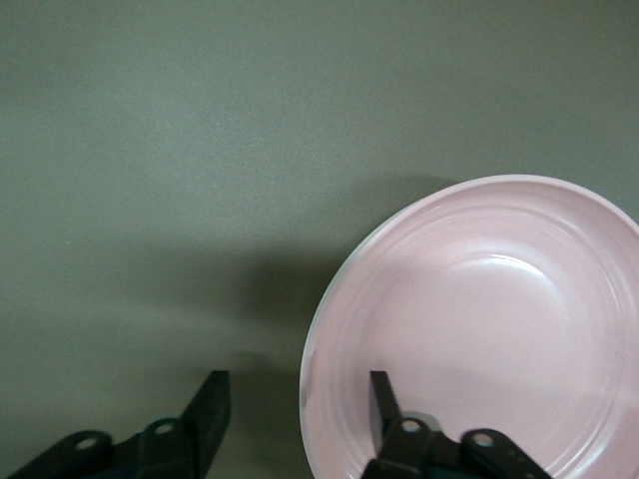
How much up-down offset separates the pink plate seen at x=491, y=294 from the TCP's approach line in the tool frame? Go 3.2 cm up.
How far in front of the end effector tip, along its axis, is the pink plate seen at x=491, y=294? The pink plate seen at x=491, y=294: 4.2 cm.
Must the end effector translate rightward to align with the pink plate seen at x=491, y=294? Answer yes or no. Yes.
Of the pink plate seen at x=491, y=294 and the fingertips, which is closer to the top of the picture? The pink plate seen at x=491, y=294 is nearer the top of the picture than the fingertips.
